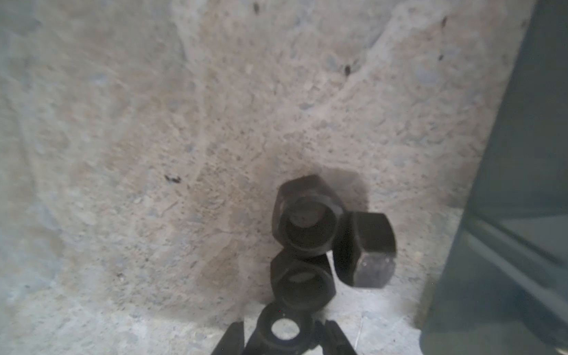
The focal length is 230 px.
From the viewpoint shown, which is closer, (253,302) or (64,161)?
(64,161)

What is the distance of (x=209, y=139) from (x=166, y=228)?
0.033 meters

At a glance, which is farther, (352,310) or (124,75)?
(352,310)

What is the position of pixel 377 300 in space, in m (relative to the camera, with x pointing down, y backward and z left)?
(0.048, -0.092, -0.039)

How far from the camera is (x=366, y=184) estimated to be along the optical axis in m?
0.076

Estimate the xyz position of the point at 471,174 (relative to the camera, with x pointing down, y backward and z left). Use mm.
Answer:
(-1, -76, -61)

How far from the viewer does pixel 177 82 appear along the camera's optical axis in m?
0.064

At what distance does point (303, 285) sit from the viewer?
0.078 m

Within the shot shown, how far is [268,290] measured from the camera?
3.46 inches

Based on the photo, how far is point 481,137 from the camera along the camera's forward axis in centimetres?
7.3

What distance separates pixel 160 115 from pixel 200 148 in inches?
0.53

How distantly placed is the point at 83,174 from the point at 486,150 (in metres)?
0.125

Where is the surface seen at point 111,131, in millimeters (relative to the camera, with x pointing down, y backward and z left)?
(-12, -67, 49)

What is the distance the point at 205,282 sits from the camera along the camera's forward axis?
8.5cm

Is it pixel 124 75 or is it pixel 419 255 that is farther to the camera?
pixel 419 255

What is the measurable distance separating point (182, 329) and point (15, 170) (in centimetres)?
7.6

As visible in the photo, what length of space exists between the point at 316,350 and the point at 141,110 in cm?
11.3

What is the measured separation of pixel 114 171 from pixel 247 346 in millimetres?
73

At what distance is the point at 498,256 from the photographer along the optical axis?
2.56 inches

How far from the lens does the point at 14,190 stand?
2.78 inches

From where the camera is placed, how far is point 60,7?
0.058 m
